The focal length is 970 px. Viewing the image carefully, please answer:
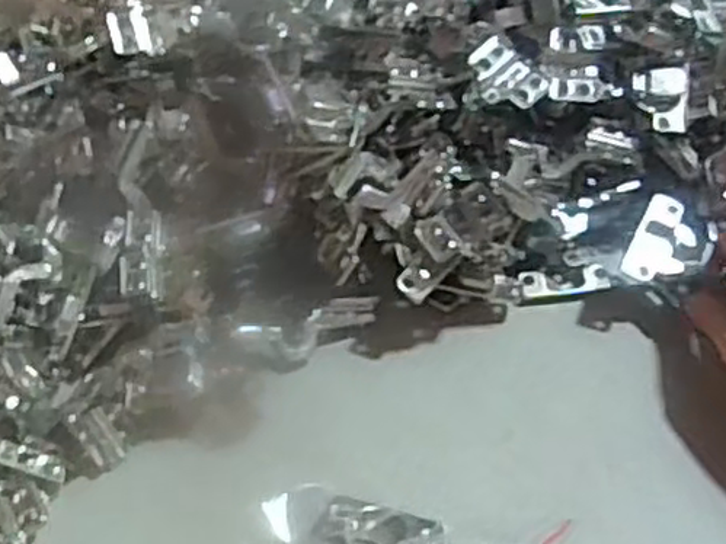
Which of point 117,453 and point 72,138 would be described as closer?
point 117,453

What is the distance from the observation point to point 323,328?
582 millimetres

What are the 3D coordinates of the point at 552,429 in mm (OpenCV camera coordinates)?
(105, 88, 538)

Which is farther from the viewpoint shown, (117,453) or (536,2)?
(536,2)

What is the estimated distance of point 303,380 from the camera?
56.3 cm

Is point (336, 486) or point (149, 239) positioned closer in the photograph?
point (336, 486)

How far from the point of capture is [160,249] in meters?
0.568

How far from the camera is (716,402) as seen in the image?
568mm

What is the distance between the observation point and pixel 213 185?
587mm

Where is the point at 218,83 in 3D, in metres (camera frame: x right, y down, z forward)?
(-0.092, -0.120, 0.622)

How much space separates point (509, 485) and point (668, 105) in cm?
26.6

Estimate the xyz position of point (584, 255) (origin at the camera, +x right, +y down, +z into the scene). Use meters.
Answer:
(0.143, -0.011, 0.626)

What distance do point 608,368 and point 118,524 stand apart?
0.291m

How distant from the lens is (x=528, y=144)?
615 mm

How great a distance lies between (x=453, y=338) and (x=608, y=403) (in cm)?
10.2

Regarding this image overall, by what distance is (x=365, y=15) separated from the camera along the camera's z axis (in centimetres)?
57.2

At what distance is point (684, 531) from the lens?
0.491 metres

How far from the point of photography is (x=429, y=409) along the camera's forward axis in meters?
0.551

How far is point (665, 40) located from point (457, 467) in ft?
1.000

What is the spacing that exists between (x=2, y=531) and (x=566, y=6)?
439 millimetres

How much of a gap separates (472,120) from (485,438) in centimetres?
21.1
